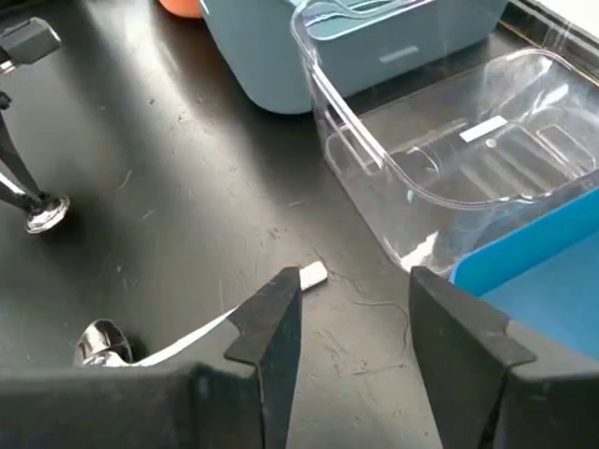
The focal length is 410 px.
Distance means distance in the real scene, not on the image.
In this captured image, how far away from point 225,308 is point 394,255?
115 mm

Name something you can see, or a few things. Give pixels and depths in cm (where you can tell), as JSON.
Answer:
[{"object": "bowl", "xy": [46, 215], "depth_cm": 30.7}, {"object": "white-handled spoon", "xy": [199, 336]}]

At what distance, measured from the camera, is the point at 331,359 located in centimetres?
23.6

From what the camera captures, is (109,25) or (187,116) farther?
(109,25)

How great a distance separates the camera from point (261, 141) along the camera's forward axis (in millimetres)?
330

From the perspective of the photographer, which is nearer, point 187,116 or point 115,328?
point 115,328

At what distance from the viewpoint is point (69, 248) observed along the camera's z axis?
0.30 metres

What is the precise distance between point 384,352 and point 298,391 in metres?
0.05

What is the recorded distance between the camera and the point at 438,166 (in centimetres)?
29.7

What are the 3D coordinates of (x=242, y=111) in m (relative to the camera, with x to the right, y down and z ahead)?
(-0.048, -0.097, 0.350)

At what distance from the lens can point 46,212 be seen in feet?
1.01

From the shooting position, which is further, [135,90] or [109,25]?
[109,25]

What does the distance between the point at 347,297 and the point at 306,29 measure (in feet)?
0.53

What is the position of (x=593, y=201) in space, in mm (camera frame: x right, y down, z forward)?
(160, -13, 213)

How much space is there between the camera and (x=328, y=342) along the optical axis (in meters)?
0.24

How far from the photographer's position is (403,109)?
330mm

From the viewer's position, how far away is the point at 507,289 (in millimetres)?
242

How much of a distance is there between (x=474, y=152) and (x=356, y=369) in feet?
0.60
